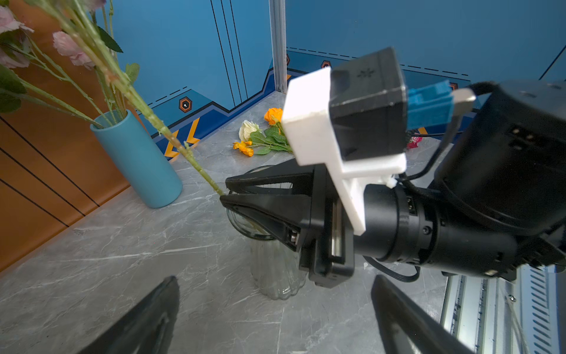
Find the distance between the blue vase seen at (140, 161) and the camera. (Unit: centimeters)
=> Estimated at 41.2 cm.
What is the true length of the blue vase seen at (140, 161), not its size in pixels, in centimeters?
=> About 20.4 cm, I think.
